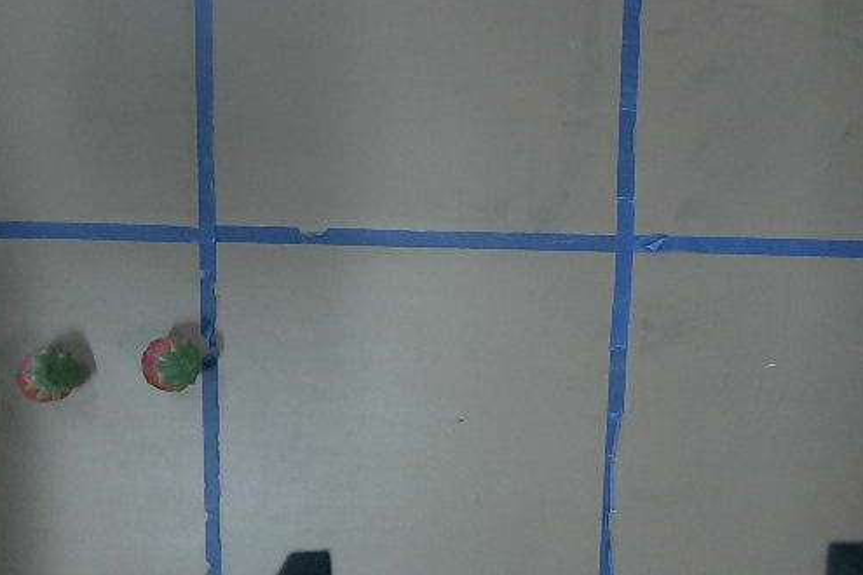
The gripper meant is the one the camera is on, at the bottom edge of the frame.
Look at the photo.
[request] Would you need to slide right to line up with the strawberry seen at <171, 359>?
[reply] No.
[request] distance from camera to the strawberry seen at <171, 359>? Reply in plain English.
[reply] The depth is 453 mm.
